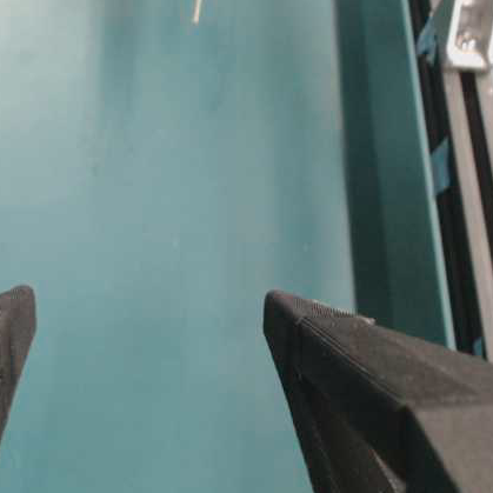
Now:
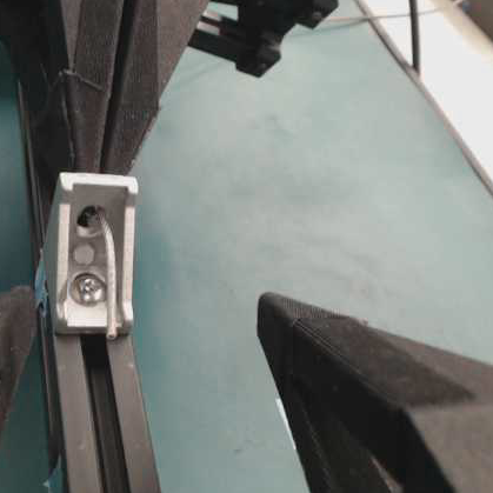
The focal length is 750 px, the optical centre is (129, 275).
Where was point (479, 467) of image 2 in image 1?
on the gripper
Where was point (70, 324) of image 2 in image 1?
[453, 63]
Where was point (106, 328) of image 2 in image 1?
[476, 68]
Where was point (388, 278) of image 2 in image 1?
out of view
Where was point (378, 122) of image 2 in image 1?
out of view
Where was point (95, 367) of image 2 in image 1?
[466, 92]
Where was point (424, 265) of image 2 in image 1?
out of view
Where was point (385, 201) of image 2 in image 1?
out of view
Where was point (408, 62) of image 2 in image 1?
out of view
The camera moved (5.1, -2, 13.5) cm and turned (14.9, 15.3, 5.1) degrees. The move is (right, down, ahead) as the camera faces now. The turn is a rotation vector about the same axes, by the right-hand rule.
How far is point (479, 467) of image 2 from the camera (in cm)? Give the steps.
Match in image 1: it moves with the camera, so can't triangulate
Depth by eye ≈ 8.7 cm
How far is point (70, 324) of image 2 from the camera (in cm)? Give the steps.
Match in image 1: (453, 63)
Lens distortion: small
Without the rotation = (453, 63) rotated by (-14.9, -15.3, -5.1) degrees = (217, 255)
Parallax in x = 217 − 70 = 147 px
Pixels from centre = 217 − 129 = 88 px
Depth = (focal length × move right − pixels from centre × move ahead) / parallax = (750 × 5.1 − 88 × 13.5) / 147 = (3825 − 1188) / 147 = 2637 / 147 = 17.9 cm
